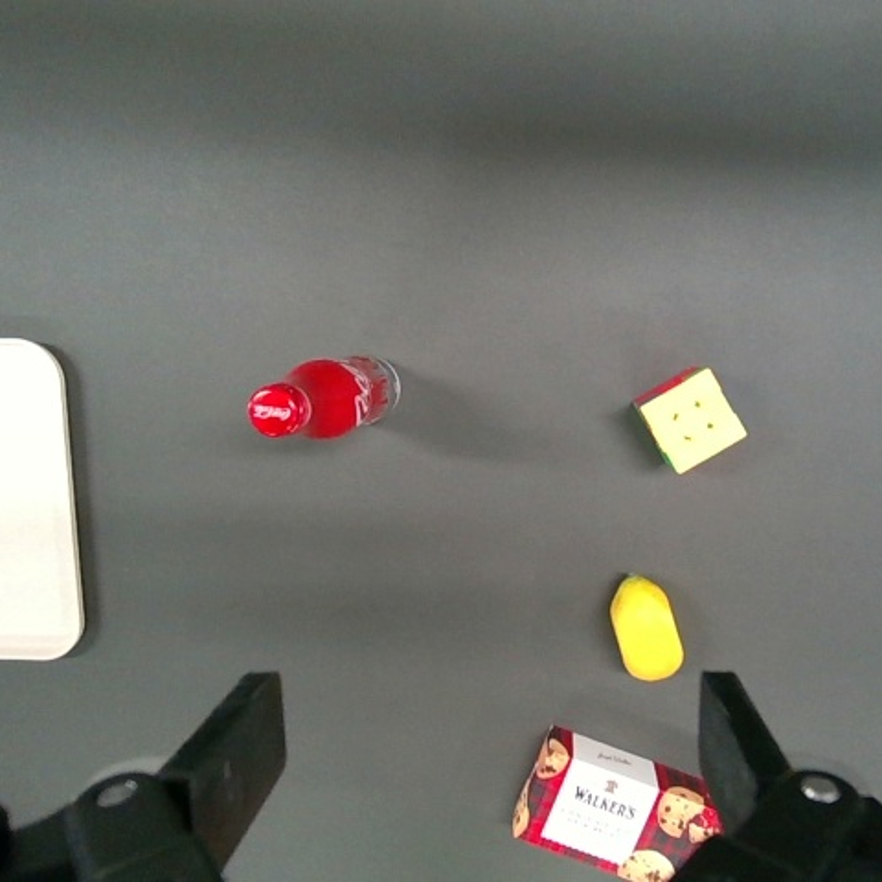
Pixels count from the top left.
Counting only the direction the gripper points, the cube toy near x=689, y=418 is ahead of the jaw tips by 14.0 in.
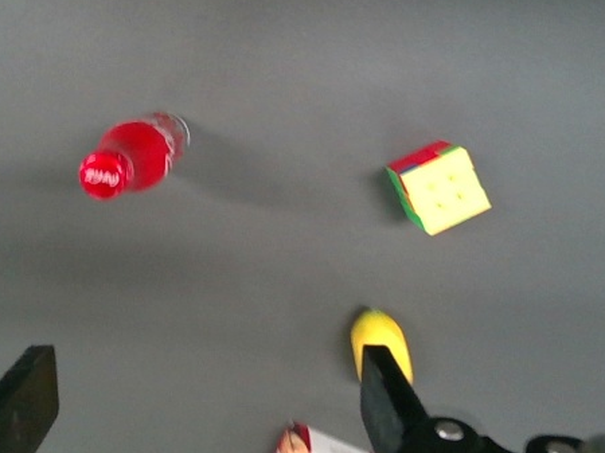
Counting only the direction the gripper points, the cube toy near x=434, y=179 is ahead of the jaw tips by 11.0 in.
